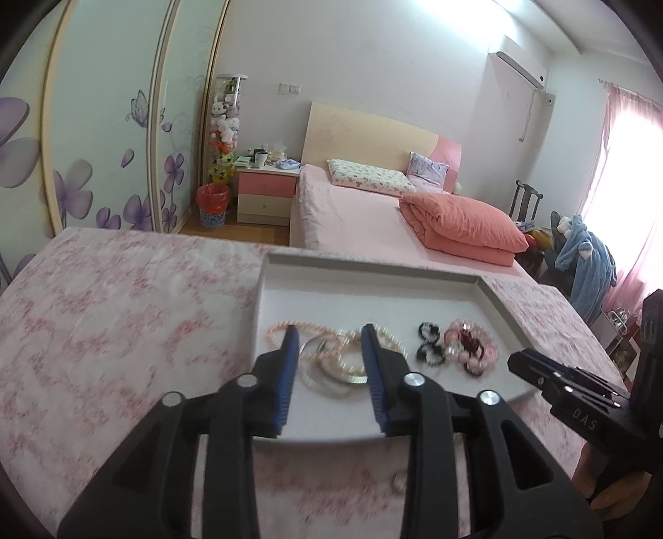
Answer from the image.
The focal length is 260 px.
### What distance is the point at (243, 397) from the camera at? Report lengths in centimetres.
Looks like 6.2 cm.

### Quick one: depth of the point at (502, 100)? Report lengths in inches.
70.5 in, roughly.

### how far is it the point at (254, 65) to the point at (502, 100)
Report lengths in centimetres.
About 247.4 cm, straight-line.

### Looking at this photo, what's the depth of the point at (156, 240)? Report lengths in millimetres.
About 315 mm from the camera.

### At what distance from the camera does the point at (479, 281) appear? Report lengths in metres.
About 0.356 m from the camera.

